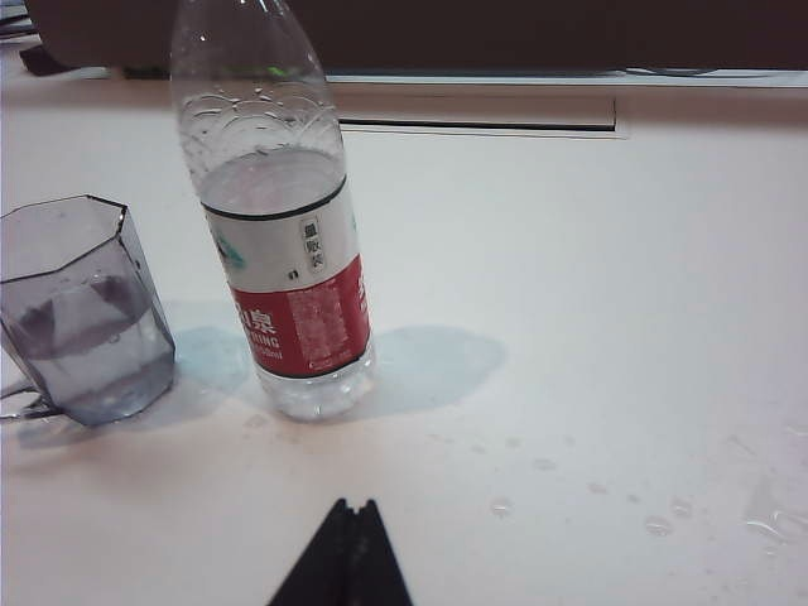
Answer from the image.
What is the position of the bottle expressed in the camera frame? Axes: x right, y down, z forward. Answer in millimeters.
(-57, -71, 211)
With the camera at the origin and axes x right, y down, z forward, what are the coordinates of the label in millimeters?
(-49, -15, 240)
